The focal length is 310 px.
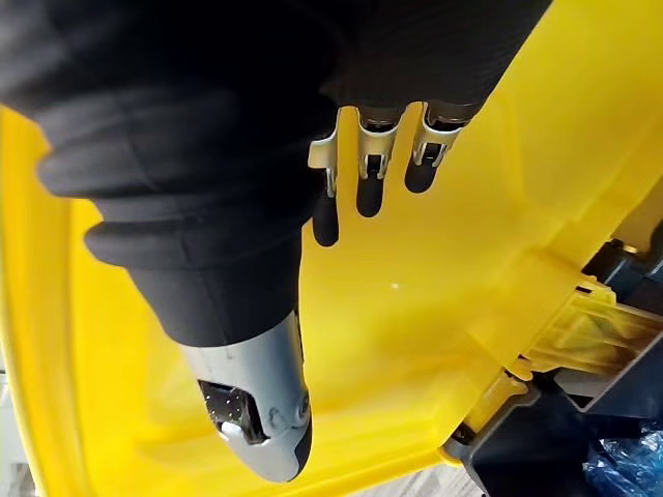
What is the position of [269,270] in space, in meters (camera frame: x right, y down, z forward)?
(-0.010, 0.002, 0.062)

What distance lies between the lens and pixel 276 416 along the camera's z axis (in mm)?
77

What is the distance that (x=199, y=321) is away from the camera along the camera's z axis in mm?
63

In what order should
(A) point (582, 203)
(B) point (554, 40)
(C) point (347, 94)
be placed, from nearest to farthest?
(C) point (347, 94)
(B) point (554, 40)
(A) point (582, 203)

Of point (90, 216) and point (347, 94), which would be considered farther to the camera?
point (90, 216)

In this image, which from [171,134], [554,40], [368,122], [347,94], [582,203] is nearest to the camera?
[171,134]

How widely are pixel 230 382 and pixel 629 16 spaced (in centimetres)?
29.5

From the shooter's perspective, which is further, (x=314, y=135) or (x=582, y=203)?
(x=582, y=203)

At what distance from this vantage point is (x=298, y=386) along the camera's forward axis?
0.263 feet

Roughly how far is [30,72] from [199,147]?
2.2 centimetres

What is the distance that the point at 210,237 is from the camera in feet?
0.174

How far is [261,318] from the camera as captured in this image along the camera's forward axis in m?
0.066

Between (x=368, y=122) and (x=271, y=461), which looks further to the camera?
(x=368, y=122)

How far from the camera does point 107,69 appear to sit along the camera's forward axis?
3.8cm

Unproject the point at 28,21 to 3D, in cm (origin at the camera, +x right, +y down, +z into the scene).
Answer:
(-3.4, -2.8, 3.5)

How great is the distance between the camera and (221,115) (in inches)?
1.73

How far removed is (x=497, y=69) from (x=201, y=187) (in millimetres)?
69

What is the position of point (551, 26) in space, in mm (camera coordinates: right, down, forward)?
(127, -129, 169)

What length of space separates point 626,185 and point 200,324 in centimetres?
31.1

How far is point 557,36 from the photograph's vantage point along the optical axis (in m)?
0.175

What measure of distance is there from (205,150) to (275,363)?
0.048 meters

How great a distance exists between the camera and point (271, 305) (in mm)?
66
